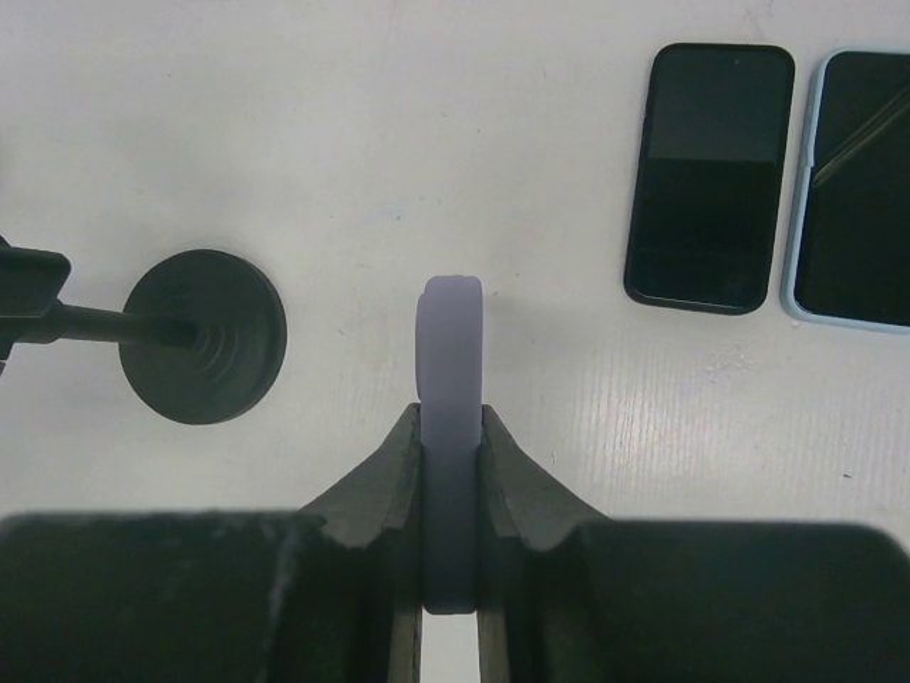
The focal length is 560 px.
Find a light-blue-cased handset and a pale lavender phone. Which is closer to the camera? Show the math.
Light-blue-cased handset: at (860, 185), depth ≈ 29.1 cm
Pale lavender phone: at (452, 370), depth ≈ 11.9 cm
Comparison: 11.9 < 29.1
Closer to the camera: pale lavender phone
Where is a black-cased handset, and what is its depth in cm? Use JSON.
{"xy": [708, 178], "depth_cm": 30.7}
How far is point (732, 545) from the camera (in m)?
0.03
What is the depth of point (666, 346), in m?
0.31
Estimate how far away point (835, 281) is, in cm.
28.9
